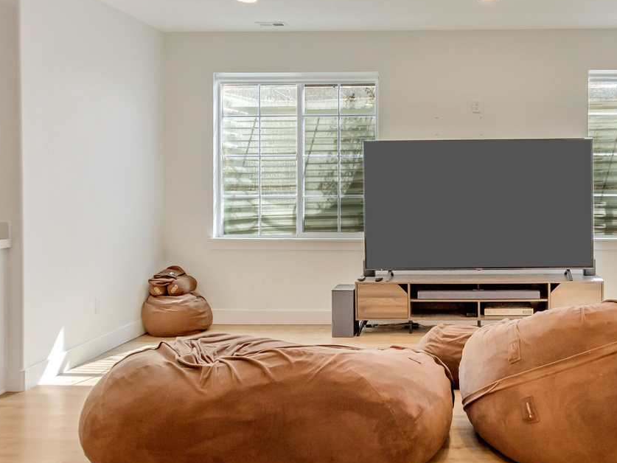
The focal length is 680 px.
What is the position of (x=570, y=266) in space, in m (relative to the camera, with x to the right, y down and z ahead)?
(2.16, 0.29, 5.32)

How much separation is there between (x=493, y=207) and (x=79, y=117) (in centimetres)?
308

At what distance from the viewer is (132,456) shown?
284 centimetres

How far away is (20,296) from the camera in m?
4.42

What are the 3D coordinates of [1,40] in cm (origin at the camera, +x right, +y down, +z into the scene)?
(-173, -112, 435)

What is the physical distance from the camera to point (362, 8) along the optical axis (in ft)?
16.4

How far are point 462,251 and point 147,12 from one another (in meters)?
3.06

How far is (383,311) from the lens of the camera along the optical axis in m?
5.43

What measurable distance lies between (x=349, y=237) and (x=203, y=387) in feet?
10.8

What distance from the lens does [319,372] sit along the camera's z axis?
8.99 feet

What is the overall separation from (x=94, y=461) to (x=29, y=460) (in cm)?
47

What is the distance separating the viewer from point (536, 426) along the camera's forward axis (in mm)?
2625

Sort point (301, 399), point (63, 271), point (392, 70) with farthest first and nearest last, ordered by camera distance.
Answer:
point (392, 70)
point (63, 271)
point (301, 399)

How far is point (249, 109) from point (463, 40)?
198 cm

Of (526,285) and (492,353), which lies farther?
(526,285)

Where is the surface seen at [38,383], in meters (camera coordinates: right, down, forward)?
(-1.55, 0.90, 4.60)

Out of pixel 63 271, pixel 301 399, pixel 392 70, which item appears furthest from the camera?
pixel 392 70

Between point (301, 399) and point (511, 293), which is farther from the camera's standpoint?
point (511, 293)

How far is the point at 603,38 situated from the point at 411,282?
2.63 meters

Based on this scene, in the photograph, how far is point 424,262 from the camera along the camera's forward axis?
18.1ft

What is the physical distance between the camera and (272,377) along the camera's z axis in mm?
2738

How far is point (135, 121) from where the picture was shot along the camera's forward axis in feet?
18.8

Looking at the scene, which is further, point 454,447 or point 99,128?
point 99,128
